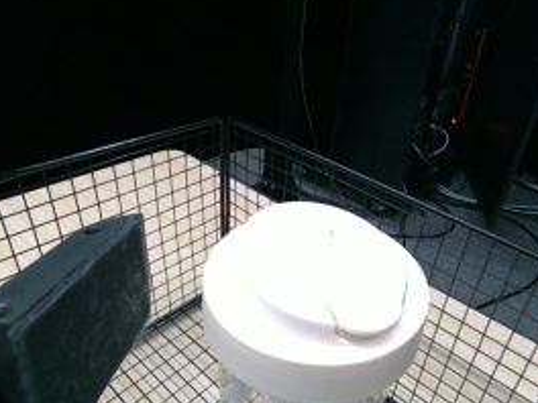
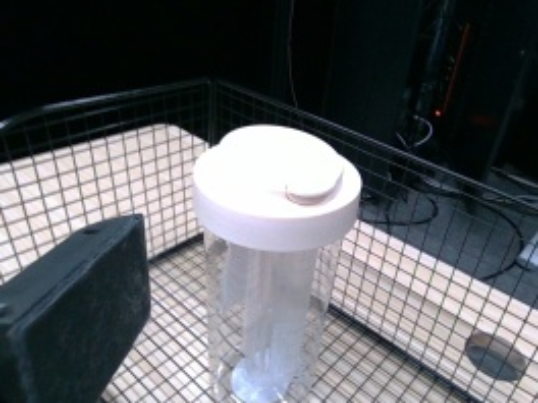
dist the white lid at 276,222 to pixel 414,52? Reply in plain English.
Around 1455 millimetres.
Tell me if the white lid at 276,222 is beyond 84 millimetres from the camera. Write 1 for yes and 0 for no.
1
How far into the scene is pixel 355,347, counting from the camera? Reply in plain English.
It's 346 millimetres away.
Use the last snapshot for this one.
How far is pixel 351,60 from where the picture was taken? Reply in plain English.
Its depth is about 1615 millimetres.
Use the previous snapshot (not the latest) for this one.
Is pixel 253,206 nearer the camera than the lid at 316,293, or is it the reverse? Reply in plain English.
The nearer one is the lid at 316,293.
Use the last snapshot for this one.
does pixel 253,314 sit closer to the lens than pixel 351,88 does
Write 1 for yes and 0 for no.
1
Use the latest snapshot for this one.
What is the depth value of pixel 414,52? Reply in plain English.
I'd say 1459 millimetres.
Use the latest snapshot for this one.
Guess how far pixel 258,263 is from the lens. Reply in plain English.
Its depth is about 209 millimetres.
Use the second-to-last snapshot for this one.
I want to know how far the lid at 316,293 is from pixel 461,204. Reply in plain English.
It comes to 1888 millimetres.
